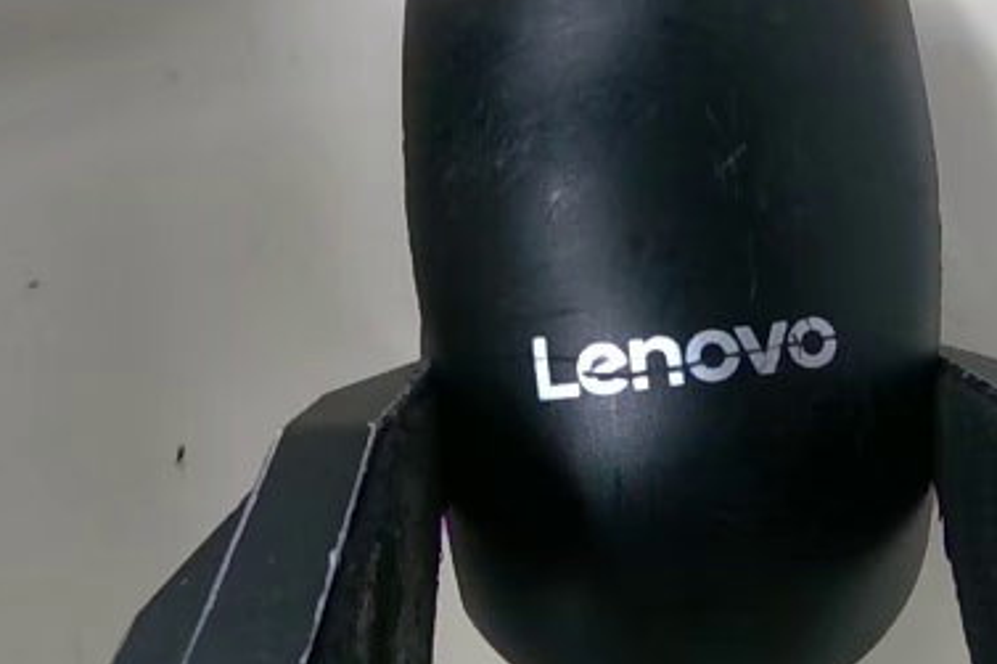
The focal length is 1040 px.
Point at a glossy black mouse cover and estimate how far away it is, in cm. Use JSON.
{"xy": [670, 165], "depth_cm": 9.0}
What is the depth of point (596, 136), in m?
0.091
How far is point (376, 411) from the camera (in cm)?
8.2
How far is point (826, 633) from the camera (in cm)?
9.2
